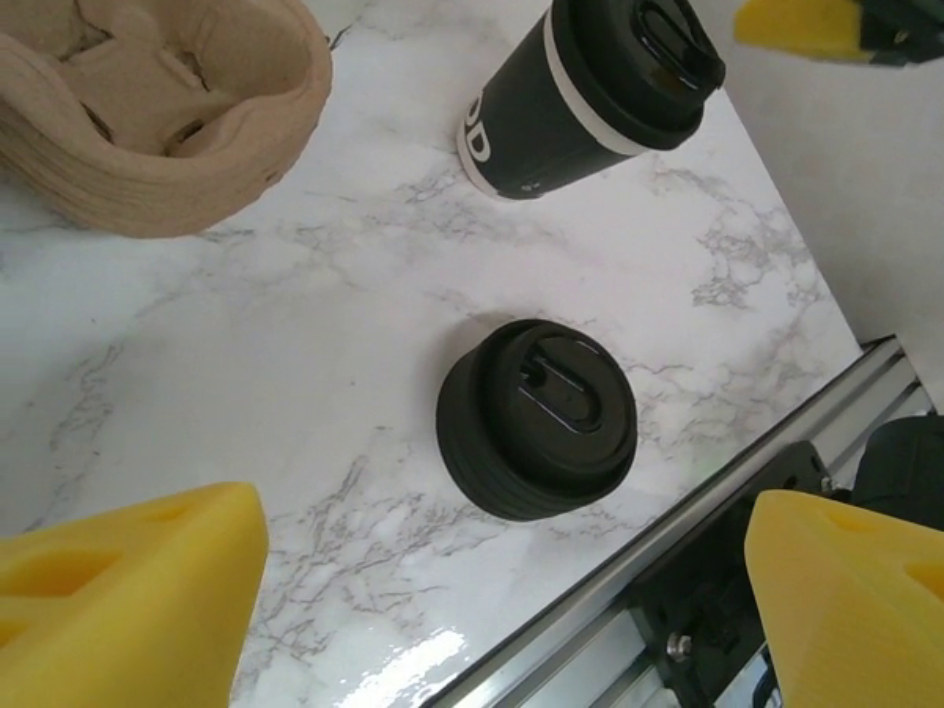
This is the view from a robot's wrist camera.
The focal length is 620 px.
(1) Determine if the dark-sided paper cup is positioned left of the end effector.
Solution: no
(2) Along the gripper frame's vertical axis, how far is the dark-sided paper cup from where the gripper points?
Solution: up: 40 mm
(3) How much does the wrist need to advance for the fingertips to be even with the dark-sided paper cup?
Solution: 198 mm
